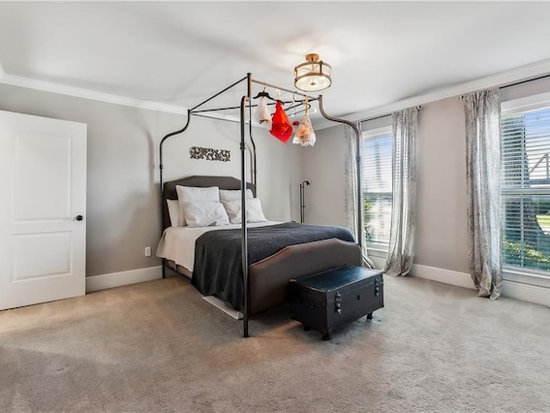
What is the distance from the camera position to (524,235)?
306 centimetres

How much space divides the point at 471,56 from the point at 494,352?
8.34 feet

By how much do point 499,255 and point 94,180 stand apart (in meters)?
4.68

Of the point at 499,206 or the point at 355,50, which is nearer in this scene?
the point at 355,50

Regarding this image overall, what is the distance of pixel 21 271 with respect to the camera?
3034mm

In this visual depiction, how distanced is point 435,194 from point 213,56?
10.1 feet

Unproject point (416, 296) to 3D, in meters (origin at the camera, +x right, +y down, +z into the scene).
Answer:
(1.55, 0.98, 3.19)

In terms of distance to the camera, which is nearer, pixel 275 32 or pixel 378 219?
pixel 275 32

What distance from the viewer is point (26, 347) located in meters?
2.18

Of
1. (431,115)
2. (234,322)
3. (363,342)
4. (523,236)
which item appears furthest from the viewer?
(431,115)

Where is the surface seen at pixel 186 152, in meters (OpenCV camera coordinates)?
(-1.27, -0.78, 4.28)

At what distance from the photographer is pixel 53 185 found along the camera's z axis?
3168 mm

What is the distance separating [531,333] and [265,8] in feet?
10.3

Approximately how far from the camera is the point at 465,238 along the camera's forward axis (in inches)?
136

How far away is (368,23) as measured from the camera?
2.20 m

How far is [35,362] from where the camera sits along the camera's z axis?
1.98 metres

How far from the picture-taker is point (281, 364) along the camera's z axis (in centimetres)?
191

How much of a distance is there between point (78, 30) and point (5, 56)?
38.7 inches

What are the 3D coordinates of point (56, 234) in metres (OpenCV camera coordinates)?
(-2.33, 0.29, 3.20)

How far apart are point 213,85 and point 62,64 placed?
4.70 feet

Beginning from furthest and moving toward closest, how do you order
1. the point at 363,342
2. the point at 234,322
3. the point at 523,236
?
the point at 523,236 → the point at 234,322 → the point at 363,342

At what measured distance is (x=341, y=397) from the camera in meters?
1.57

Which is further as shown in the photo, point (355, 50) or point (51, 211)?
point (51, 211)
